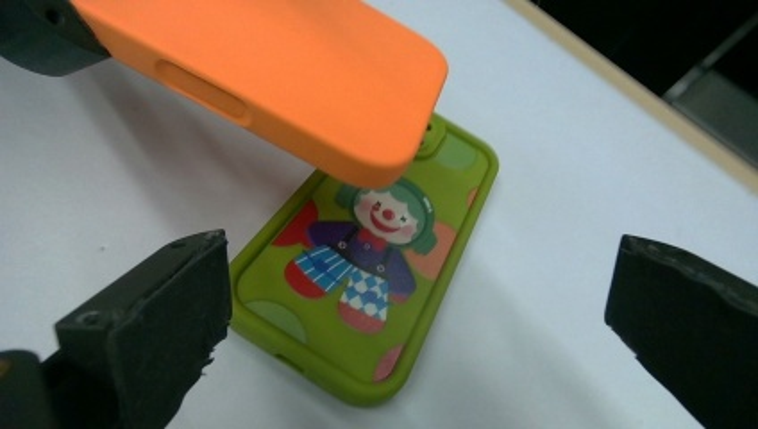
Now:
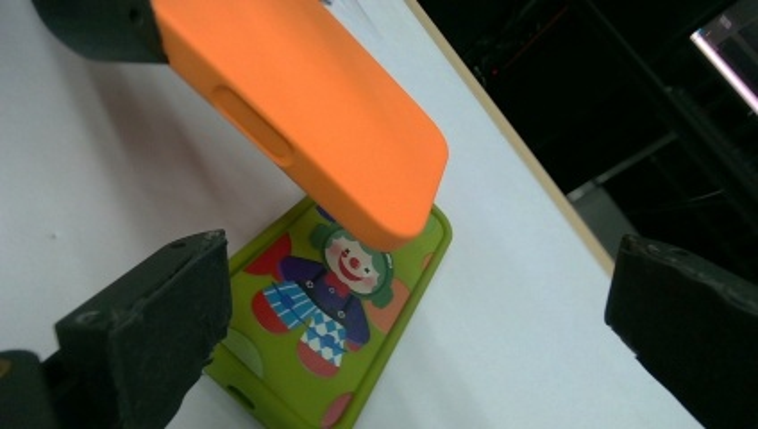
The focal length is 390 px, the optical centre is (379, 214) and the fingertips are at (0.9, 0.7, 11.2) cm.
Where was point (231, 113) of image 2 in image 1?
[180, 86]
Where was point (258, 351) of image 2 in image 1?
[298, 318]
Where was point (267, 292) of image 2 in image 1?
[298, 260]
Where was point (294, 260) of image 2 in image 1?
[322, 224]
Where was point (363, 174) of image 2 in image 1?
[334, 114]
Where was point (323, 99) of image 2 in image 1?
[278, 49]
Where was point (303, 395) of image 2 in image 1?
[351, 353]
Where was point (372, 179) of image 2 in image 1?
[346, 117]
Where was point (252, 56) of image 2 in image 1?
[190, 26]
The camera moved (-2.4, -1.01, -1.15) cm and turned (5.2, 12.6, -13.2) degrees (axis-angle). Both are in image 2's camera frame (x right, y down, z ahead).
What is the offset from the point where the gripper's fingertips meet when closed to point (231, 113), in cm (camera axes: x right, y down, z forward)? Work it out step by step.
Same point in image 1: (180, 86)
Lens distortion: small
Without the rotation = (180, 86) rotated by (-5.2, -12.6, 13.2) degrees = (103, 52)
Parallax in x = 103 - 231 = -128 px
Pixels from centre = 103 - 379 = -276 px
Depth = (focal length × move right - pixels from centre × move ahead) / parallax = (390 × (-2.4) - (-276) × (-1.15)) / (-128) = (-936 - 317.4) / (-128) = -1253.4 / (-128) = 9.8 cm
Right of the camera = (x - centre x) × depth / focal length = (231 - 379) × 9.8 / 390 = -3.7 cm
Down from the camera = (y - centre y) × depth / focal length = (113 - 214) × 9.8 / 390 = -2.5 cm
Offset = (right, down, depth) - fingertips = (-3.7, -2.5, 9.8) - (0.9, 0.7, 11.2) = (-4.6, -3.2, -1.4) cm
Between the fingers? no
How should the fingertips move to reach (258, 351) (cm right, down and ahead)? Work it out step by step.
Same point in image 1: (298, 318)
Lens distortion: small
Without the rotation = (298, 318) rotated by (-5.2, -12.6, 13.2) degrees = (170, 333)
Parallax in x = 170 - 258 = -88 px
Pixels from centre = 170 - 379 = -209 px
Depth = (focal length × move right - pixels from centre × move ahead) / parallax = (390 × (-2.4) - (-209) × (-1.15)) / (-88) = (-936 - 240.35) / (-88) = -1176.35 / (-88) = 13.4 cm
Right of the camera = (x - centre x) × depth / focal length = (258 - 379) × 13.4 / 390 = -4.2 cm
Down from the camera = (y - centre y) × depth / focal length = (351 - 214) × 13.4 / 390 = 4.7 cm
Offset = (right, down, depth) - fingertips = (-4.2, 4.7, 13.4) - (0.9, 0.7, 11.2) = (-5.1, 4.0, 2.2) cm
Between the fingers? no
